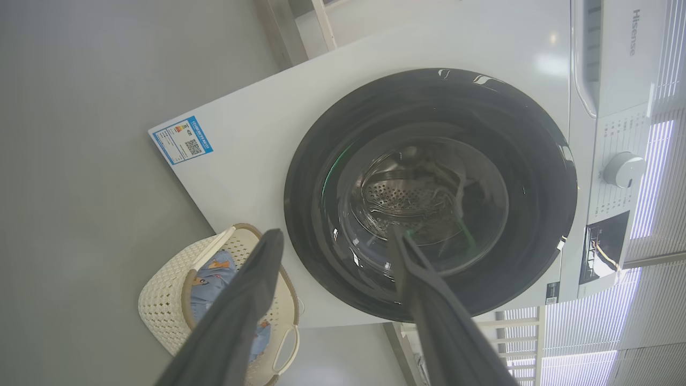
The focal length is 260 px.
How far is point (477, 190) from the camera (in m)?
0.46
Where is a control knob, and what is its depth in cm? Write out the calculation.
Location: (622, 170)
Edge pixels: (619, 187), (630, 152)
Span in pixels = √((630 - 619)² + (187 - 152)²) = 37 px
Real span ≈ 5.5 cm
Depth = focal length × real span / span in pixels = 260 × 5.5 / 37 = 38.6 cm
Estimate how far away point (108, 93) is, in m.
0.45
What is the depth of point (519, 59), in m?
0.34
